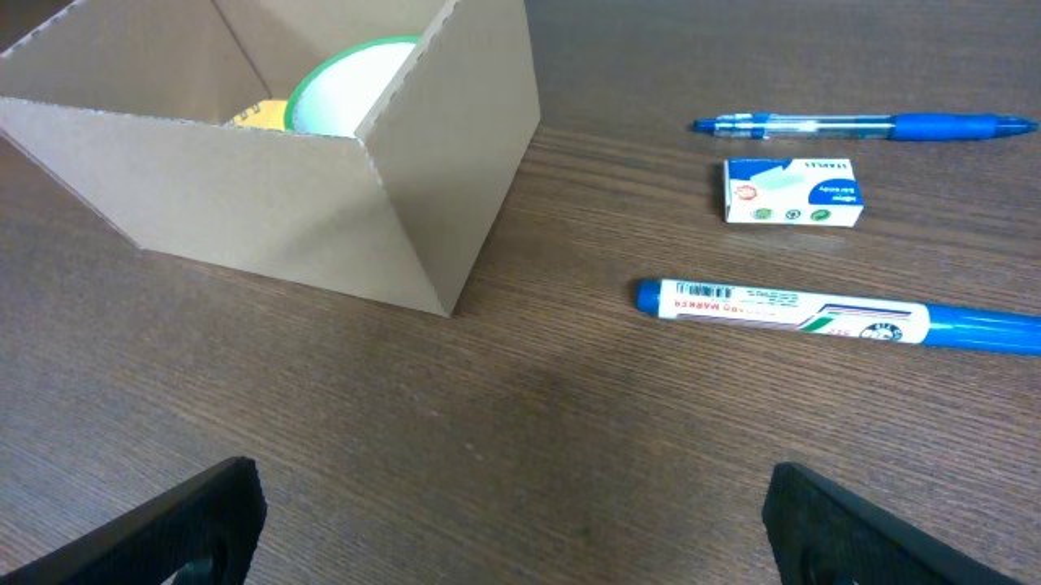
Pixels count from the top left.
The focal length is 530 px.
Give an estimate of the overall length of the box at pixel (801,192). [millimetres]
53 mm end to end.

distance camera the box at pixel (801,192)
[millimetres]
223 mm.

